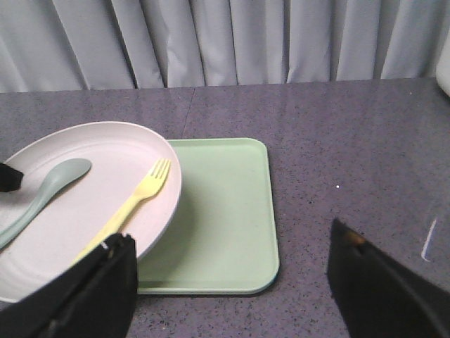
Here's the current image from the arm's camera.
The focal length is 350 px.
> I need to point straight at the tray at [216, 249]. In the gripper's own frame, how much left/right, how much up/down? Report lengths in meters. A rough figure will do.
left by 0.01, then down by 0.15
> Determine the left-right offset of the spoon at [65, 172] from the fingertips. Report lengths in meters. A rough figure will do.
left by 0.21
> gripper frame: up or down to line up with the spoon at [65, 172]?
down
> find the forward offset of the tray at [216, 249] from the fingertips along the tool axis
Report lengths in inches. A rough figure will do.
9
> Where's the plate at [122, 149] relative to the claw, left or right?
left
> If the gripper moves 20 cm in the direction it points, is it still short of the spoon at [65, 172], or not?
yes
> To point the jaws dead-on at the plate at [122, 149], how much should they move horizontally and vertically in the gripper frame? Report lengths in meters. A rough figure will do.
left by 0.14, then down by 0.08
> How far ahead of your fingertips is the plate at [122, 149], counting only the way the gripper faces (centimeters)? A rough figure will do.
34
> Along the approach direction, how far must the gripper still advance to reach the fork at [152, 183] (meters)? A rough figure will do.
0.27
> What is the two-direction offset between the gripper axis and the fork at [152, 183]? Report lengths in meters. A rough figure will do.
left by 0.09, then down by 0.10
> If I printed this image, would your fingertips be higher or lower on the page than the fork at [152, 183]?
lower
